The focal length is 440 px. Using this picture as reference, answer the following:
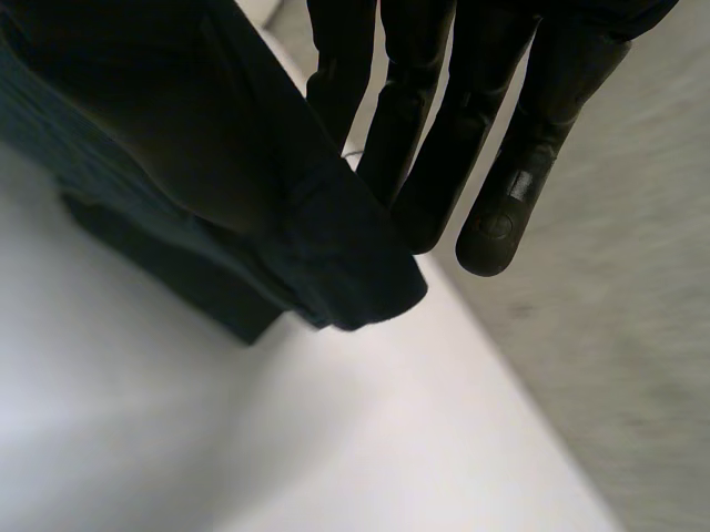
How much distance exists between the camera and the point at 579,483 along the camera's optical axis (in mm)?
591

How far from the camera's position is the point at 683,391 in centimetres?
53.9

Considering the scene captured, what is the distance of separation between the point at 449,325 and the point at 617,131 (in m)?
0.341

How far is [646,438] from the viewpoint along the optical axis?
0.565 m

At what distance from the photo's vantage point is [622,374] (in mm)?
577

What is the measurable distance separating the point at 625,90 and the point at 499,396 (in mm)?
438

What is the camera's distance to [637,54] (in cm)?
55.6

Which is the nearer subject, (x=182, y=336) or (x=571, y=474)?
(x=182, y=336)

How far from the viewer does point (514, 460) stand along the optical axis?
0.535 m

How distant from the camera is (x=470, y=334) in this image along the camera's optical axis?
0.651 metres

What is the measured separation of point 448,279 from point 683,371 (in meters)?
0.330

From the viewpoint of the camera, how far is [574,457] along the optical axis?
0.615 meters

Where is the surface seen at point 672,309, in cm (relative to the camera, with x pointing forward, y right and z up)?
(54.2, 40.3, -6.0)

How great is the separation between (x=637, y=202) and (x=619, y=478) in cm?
37.1

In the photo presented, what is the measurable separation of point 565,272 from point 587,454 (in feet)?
0.848

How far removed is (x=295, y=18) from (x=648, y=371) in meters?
0.889

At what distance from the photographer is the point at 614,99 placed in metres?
0.572

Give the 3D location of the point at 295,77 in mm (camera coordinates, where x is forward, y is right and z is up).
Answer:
(869, -111, 370)

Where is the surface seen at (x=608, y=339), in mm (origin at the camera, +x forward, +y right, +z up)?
(586, 348, -105)

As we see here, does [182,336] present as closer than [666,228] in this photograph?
Yes
